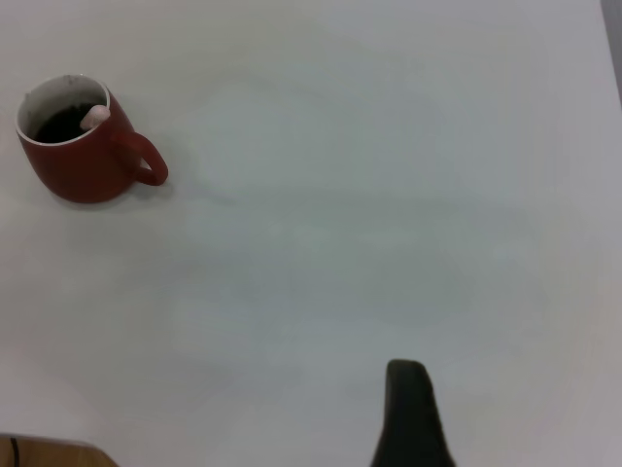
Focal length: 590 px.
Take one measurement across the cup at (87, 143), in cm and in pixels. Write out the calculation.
True span ≈ 10.1 cm
Edge pixels: (41, 181), (125, 113)
Span in pixels = √((125 − 41)² + (181 − 113)²) = 108 px
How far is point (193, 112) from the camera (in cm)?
60.8
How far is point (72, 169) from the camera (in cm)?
51.3
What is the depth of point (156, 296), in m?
0.514
